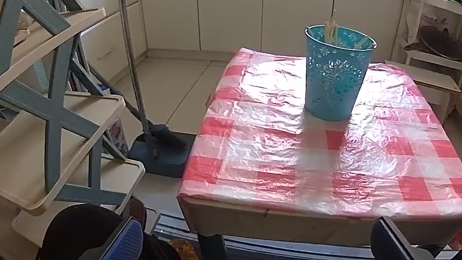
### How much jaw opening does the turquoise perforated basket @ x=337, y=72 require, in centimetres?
11.5 centimetres

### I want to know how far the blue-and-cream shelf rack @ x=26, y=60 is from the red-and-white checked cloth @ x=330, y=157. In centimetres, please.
46.3 centimetres

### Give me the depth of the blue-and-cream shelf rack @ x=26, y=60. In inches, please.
9.0 inches

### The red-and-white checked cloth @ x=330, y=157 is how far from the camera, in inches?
18.4 inches

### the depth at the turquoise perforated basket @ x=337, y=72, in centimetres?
47.5 centimetres

